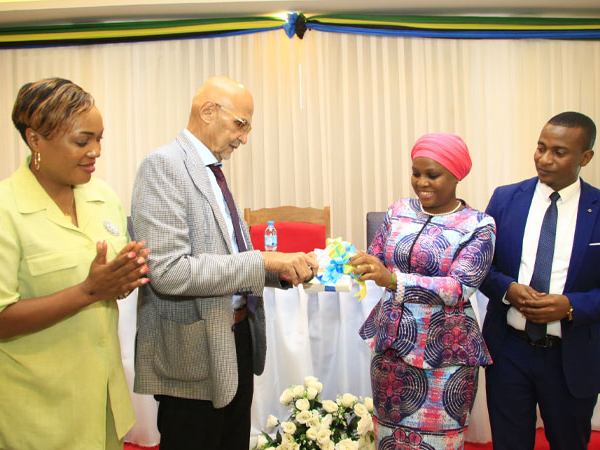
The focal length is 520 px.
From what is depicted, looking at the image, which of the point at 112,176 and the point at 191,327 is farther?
the point at 112,176

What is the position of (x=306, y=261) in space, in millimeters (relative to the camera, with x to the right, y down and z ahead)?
(21, 121, 1731)

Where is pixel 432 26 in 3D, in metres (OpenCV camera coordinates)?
(1.38, -2.07, 5.46)

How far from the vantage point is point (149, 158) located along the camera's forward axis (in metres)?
1.54

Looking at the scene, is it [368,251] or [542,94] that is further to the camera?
[542,94]

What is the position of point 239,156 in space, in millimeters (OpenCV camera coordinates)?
(-660, -746, 5662)

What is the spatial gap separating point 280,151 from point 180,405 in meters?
4.34

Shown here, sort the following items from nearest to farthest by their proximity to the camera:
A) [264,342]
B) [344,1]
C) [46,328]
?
[46,328] → [264,342] → [344,1]

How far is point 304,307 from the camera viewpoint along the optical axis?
2850 mm

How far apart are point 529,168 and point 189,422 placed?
5242mm

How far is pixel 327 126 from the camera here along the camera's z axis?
5.68 m

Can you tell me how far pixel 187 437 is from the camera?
155 cm

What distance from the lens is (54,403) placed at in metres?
1.37

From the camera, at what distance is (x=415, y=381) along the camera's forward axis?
1905 mm

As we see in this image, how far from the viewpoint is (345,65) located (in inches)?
221

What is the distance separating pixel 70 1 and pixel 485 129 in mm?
4490

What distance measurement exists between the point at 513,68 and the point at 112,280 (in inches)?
217

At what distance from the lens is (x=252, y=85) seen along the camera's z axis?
5.61m

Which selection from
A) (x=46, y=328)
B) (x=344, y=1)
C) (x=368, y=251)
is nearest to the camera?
(x=46, y=328)

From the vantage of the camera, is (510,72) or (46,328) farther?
(510,72)

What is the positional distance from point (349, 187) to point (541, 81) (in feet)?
7.89

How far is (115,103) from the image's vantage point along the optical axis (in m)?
5.71

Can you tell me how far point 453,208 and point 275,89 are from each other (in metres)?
3.99
